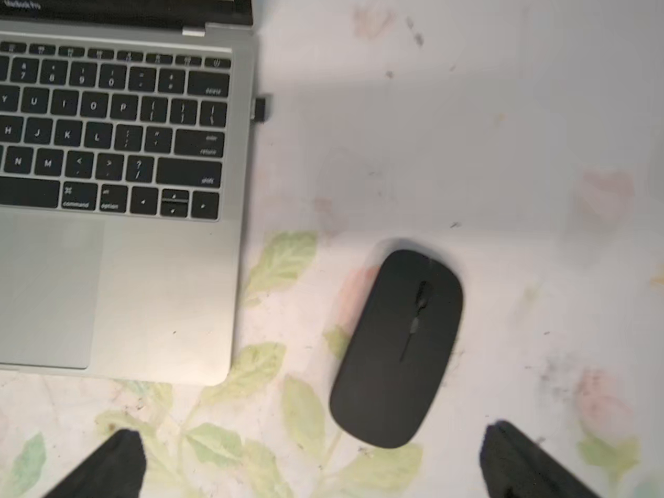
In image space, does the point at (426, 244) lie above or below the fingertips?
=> In the image, the point at (426, 244) is above the fingertips.
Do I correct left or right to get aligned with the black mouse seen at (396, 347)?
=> Hmm, right.
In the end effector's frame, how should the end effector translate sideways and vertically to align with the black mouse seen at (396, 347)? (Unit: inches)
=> Move the gripper 2.2 inches to the right and 2.4 inches down.
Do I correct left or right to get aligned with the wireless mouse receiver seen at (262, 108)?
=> Hmm, left.
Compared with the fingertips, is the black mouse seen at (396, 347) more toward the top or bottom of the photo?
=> The black mouse seen at (396, 347) is closer to the top edge than the fingertips.
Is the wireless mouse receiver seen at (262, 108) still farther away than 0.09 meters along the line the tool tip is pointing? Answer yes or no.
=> yes
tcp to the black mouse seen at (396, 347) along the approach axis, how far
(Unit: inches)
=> Close to 3.9 inches.
